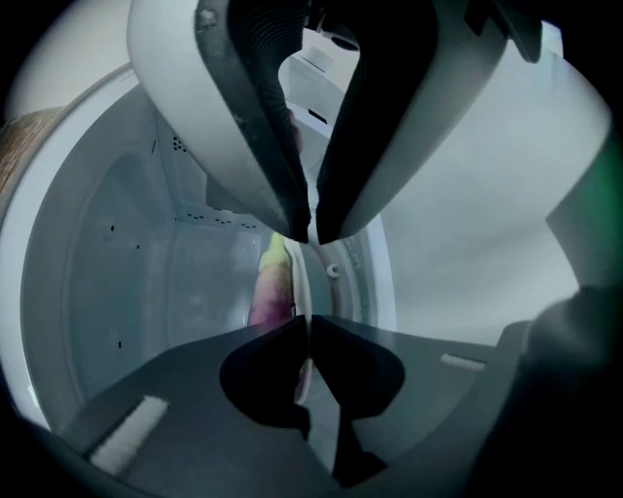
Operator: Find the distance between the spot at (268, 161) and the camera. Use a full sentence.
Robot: The spot at (268, 161) lies at roughly 3.8 centimeters from the camera.
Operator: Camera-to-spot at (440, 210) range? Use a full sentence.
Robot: Looking through the camera, the spot at (440, 210) is about 9.0 centimeters away.
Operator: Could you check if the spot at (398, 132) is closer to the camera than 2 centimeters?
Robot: no
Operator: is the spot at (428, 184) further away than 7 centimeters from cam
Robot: yes
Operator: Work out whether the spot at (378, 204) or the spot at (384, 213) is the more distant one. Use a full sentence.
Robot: For the spot at (378, 204) versus the spot at (384, 213), the deeper object is the spot at (384, 213).
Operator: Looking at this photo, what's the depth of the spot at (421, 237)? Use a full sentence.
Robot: As far as I can tell, the spot at (421, 237) is 10.0 centimeters from the camera.
